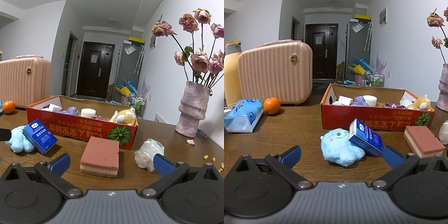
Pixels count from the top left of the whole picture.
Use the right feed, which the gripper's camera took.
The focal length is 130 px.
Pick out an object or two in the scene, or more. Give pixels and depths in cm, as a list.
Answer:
- blue plush toy (339, 147): 22.4 cm
- tissue pack (366, 137): 23.0 cm

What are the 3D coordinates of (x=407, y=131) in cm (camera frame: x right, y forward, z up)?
(17.9, 28.4, -4.7)

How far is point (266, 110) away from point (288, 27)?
315.4cm

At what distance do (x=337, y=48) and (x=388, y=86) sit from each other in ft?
10.511

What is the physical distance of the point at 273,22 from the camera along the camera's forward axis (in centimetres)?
196.2

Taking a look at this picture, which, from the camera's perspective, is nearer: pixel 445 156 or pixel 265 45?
pixel 445 156

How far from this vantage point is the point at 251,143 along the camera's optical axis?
266 mm

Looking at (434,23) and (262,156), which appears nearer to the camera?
(262,156)

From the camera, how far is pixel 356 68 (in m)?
2.571

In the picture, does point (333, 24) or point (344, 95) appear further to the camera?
point (333, 24)

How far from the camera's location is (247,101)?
34.7cm

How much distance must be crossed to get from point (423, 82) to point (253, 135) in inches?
50.12

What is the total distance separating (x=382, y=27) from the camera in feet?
6.048

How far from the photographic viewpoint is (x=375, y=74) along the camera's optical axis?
1.858m

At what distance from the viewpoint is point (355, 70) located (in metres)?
2.591

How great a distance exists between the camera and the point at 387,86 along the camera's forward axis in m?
1.852

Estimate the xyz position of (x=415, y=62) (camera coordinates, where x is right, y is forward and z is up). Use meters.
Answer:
(0.806, 1.069, 0.513)

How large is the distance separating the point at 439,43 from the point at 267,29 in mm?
2894
